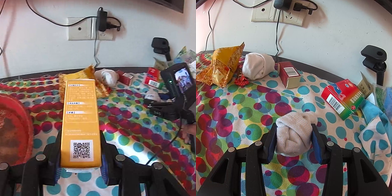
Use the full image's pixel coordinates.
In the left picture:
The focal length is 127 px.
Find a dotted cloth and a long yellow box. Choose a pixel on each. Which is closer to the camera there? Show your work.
Dotted cloth: at (123, 122), depth ≈ 29.2 cm
Long yellow box: at (80, 109), depth ≈ 11.1 cm
Depths: 11.1 < 29.2
Answer: long yellow box
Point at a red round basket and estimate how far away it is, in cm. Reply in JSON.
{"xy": [20, 105], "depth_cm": 27.6}
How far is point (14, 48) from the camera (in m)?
0.397
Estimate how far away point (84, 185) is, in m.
0.181
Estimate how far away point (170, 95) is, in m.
0.212
